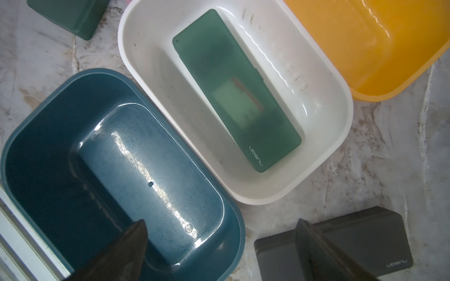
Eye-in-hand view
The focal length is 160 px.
**Question:** 10 cm of clearance, enough for the green pencil case at (236, 90)?
A) Yes B) No
**Answer:** A)

**Question:** How much does the green pencil case at (236, 90) measure along its longest side?
A) 19 cm B) 13 cm
**Answer:** A)

**Question:** Looking at this photo, is the dark blue storage box or the black pencil case at (353, 243) farther from where the picture was taken?
A) the dark blue storage box B) the black pencil case
**Answer:** B)

